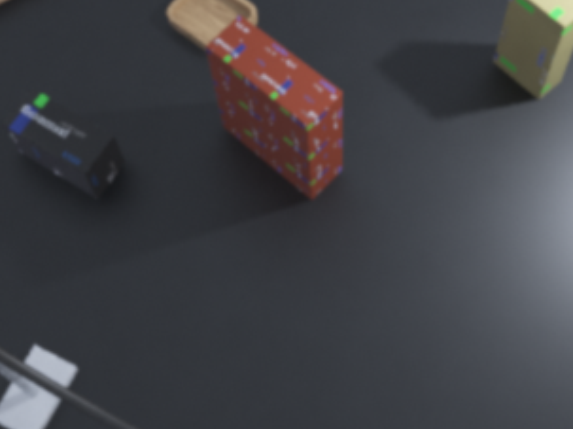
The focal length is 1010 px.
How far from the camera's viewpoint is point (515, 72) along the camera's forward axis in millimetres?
1340

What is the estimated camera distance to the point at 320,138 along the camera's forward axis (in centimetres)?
117.3

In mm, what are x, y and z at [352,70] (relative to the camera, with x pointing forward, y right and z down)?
(1371, 88, -193)

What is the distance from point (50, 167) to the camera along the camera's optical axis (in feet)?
4.331

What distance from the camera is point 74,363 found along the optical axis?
122.9 cm

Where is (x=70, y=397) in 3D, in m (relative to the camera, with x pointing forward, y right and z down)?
(1.015, -0.217, 0.186)

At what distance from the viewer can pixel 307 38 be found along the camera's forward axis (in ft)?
4.574

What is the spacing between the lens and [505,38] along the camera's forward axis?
130.1 centimetres

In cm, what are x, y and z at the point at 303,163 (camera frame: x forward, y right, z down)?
(121.8, 2.0, -6.1)

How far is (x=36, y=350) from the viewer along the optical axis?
1222mm

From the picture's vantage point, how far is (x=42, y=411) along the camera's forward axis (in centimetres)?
119.3

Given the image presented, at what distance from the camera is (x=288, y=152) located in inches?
48.34
